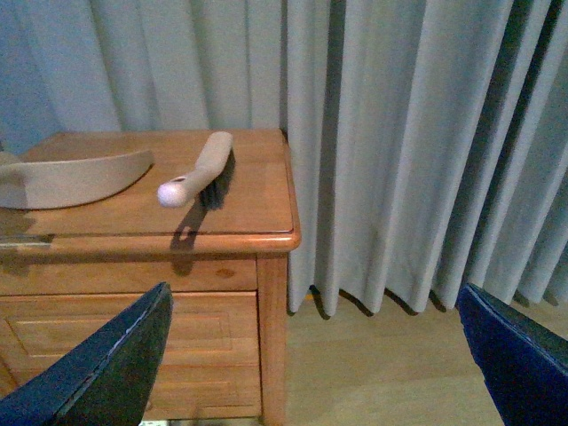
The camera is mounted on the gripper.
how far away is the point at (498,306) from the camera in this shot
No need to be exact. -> 9 cm.
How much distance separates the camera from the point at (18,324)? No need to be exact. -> 48 cm.
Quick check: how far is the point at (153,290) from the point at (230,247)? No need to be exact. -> 32 cm.
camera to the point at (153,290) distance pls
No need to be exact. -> 9 cm.
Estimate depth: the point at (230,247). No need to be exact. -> 41 cm.
